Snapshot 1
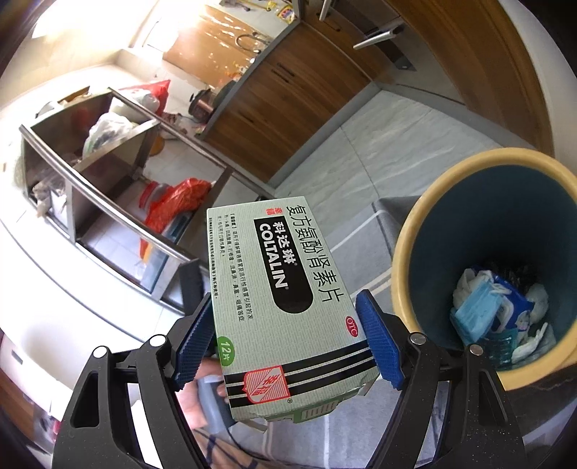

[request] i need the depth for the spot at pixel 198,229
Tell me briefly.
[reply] Somewhere near 64.2 cm.
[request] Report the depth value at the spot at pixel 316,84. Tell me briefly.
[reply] Roughly 125.8 cm from the viewpoint.
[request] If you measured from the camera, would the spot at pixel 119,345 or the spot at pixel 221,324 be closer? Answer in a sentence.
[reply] That's the spot at pixel 221,324.
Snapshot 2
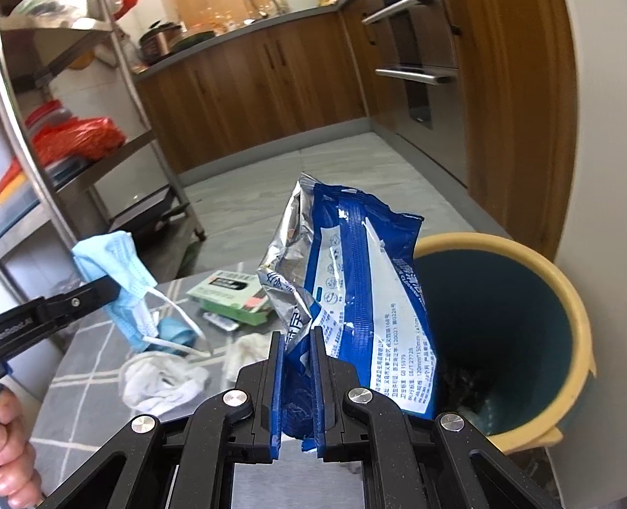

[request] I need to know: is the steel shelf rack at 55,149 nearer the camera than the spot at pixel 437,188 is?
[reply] yes
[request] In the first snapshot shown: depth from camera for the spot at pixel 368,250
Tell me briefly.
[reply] Somewhere near 32.4 cm.
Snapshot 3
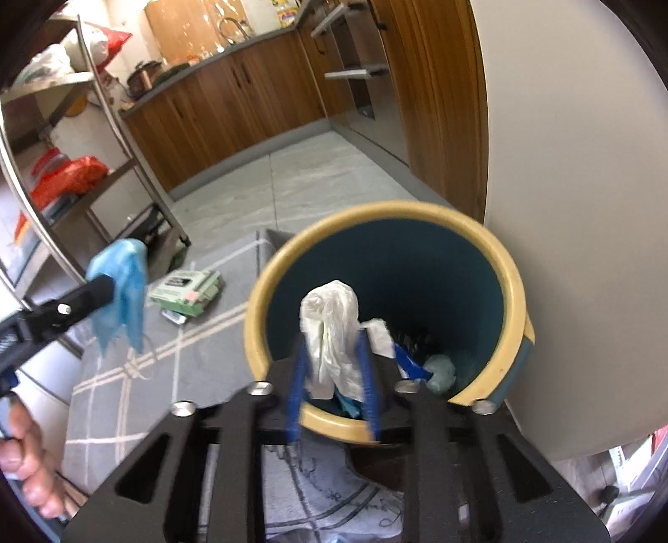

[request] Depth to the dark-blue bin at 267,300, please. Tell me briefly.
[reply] About 25.6 cm.
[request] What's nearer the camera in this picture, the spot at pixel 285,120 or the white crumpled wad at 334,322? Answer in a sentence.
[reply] That's the white crumpled wad at 334,322.
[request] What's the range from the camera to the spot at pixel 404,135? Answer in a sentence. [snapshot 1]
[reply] The camera is 78.6 cm from the spot at pixel 404,135.
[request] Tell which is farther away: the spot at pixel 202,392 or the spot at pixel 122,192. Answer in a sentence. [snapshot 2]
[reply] The spot at pixel 122,192 is further.
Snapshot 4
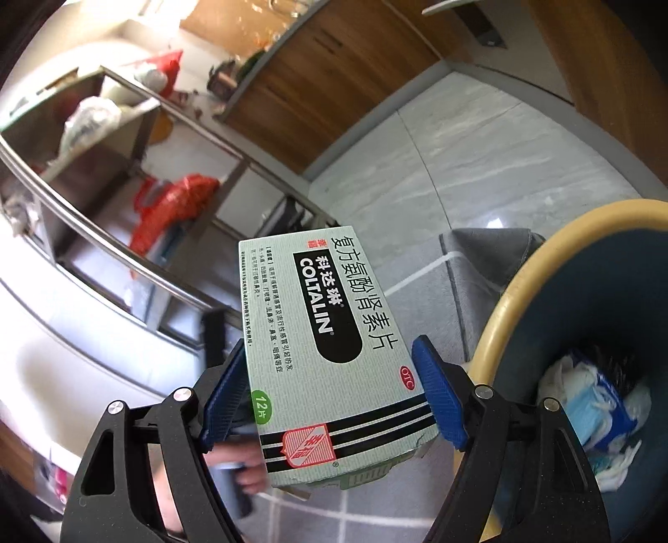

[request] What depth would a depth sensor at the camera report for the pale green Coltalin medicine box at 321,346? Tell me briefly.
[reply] Around 10.6 cm.
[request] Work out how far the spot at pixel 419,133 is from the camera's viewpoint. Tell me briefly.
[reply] Roughly 91.5 cm.
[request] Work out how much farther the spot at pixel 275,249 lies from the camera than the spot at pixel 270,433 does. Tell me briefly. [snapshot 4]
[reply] Roughly 6.0 cm.
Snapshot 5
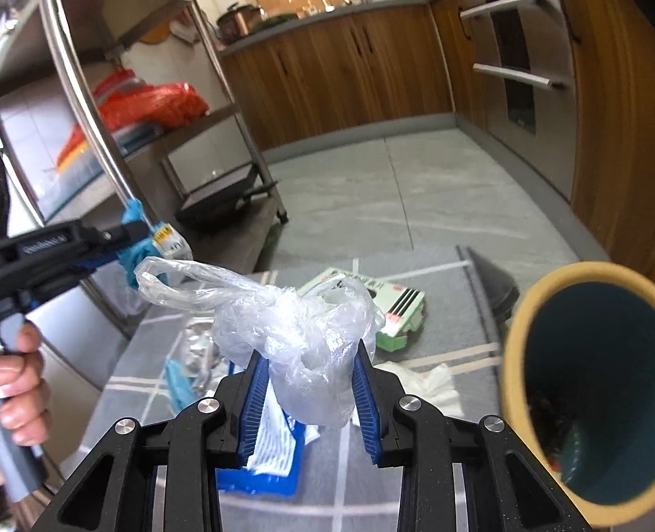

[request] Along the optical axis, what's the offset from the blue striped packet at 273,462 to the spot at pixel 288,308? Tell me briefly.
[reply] Estimated -3.9 cm.
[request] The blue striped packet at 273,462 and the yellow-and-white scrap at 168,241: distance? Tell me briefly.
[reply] 17.2 cm
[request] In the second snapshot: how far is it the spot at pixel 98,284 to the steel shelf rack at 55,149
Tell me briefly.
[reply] Close to 53.9 cm.
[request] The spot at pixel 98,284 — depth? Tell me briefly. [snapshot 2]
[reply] Close to 16.0 cm.
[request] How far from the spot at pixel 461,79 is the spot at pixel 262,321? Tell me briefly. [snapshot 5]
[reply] 143.1 cm
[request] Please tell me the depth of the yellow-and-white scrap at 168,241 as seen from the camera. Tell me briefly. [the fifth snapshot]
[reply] 17.5 cm.
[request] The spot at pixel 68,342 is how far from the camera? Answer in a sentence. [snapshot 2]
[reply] I'd estimate 61.5 cm.
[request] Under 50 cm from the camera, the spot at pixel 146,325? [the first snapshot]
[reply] no
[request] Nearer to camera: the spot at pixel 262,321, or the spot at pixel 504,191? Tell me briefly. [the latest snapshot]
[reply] the spot at pixel 262,321
